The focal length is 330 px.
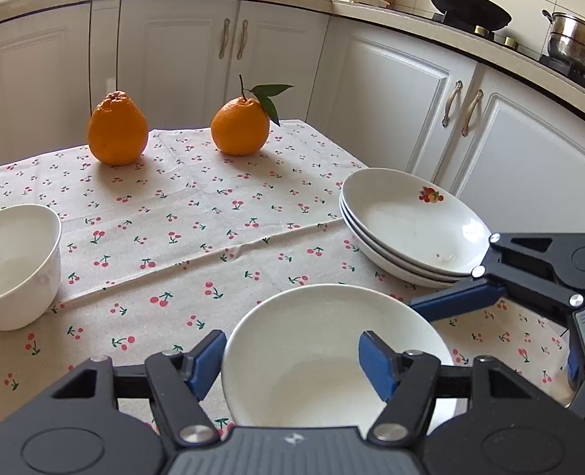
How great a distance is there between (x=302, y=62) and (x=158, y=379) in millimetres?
1284

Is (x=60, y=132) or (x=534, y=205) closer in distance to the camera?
(x=534, y=205)

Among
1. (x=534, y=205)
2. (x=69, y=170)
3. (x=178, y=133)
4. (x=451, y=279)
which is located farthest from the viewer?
(x=534, y=205)

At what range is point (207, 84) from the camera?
1.013m

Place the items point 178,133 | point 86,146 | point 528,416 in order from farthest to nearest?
1. point 178,133
2. point 86,146
3. point 528,416

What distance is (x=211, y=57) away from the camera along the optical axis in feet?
3.126

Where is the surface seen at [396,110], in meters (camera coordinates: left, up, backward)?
(-0.329, 0.408, -0.955)

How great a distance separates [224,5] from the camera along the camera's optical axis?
845mm

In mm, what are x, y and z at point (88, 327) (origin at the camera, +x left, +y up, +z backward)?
(150, -64, -201)

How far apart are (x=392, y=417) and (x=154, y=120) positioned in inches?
44.59

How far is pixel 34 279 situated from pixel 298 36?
3.912 feet

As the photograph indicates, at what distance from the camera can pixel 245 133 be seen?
0.418m

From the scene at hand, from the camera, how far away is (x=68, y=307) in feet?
0.683

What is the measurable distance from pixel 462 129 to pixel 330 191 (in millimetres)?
609

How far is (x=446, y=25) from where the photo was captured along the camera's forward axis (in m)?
0.678

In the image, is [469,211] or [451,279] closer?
[451,279]

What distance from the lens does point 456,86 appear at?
75.3cm

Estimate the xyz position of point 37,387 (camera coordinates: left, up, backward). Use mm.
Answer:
(171, -96, -153)

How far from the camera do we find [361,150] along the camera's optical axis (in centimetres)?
113.6

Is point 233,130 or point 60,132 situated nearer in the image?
point 233,130

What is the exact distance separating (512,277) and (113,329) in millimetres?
257

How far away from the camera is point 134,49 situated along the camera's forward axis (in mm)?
793

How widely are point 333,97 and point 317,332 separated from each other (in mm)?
1173
